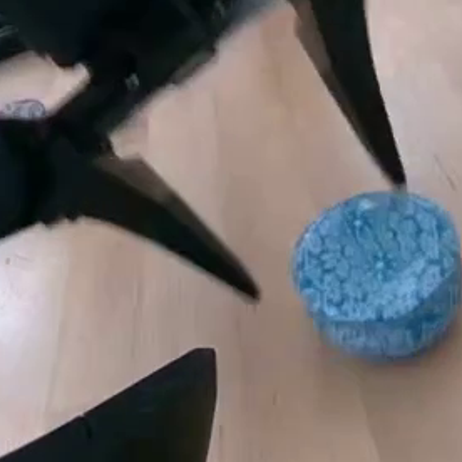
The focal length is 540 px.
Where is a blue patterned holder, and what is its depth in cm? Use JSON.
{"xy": [377, 251], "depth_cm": 19.7}
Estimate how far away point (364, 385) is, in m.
0.207
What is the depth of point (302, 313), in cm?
23.5
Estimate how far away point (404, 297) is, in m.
0.184
